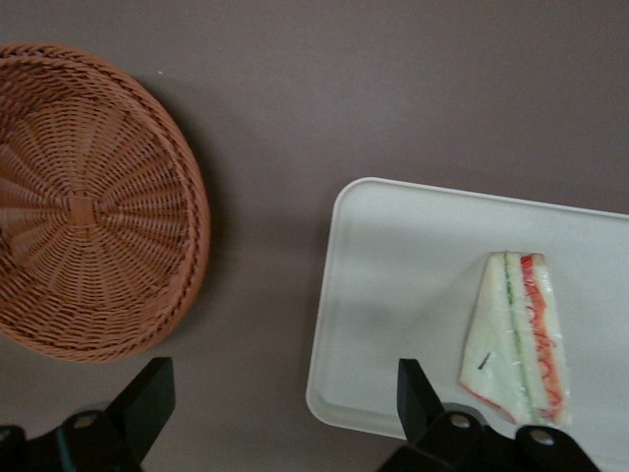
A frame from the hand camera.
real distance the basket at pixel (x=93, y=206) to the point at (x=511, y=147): 15.8 inches
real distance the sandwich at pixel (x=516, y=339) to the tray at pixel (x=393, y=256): 4.9 inches
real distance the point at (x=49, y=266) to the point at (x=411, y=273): 14.9 inches
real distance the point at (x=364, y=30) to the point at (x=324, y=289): 9.3 inches
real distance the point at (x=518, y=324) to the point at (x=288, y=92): 11.1 inches
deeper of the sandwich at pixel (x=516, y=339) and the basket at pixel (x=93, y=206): the basket
